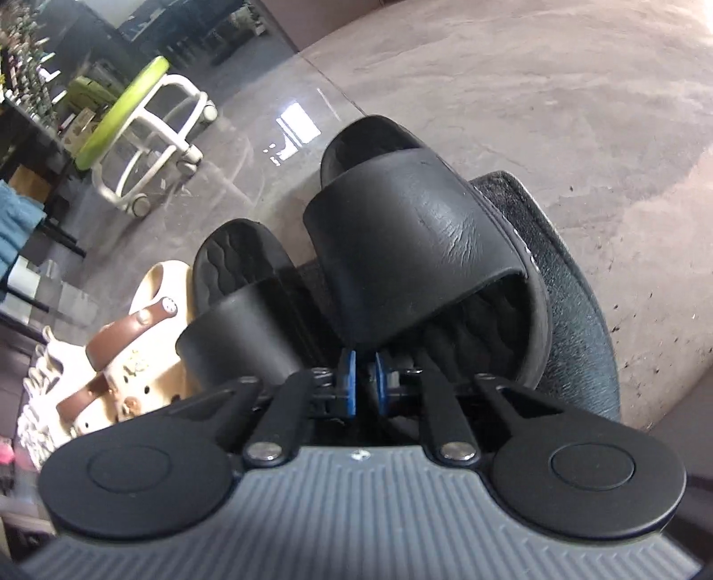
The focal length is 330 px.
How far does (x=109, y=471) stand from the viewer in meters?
0.043

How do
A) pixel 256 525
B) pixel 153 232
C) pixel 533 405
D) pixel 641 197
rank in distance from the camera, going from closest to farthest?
pixel 256 525 < pixel 533 405 < pixel 641 197 < pixel 153 232

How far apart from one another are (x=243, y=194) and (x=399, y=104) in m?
0.202

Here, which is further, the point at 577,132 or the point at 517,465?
the point at 577,132

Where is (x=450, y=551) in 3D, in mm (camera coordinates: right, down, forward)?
(13, 38, 36)

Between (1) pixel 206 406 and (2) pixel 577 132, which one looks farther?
(2) pixel 577 132

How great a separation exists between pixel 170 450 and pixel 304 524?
3.3cm

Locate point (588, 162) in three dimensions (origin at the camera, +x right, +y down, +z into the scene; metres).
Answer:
(0.158, -0.087, 0.182)

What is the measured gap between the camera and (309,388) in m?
0.086

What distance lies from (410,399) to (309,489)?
46 millimetres

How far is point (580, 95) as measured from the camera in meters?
0.203

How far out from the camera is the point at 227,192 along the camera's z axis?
0.386 metres

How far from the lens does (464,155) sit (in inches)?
9.20

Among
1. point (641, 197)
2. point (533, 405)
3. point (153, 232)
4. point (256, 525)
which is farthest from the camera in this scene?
point (153, 232)

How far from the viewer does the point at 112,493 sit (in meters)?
0.038

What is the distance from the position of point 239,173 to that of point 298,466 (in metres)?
0.411

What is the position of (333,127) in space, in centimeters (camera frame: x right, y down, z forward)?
(-3.2, -17.5, 33.4)

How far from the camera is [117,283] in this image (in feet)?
1.578

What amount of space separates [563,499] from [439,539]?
0.076 feet

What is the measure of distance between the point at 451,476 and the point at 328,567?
0.092ft

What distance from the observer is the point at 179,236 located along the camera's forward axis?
40.4 centimetres

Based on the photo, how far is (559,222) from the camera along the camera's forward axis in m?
0.178

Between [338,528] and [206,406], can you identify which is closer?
[338,528]
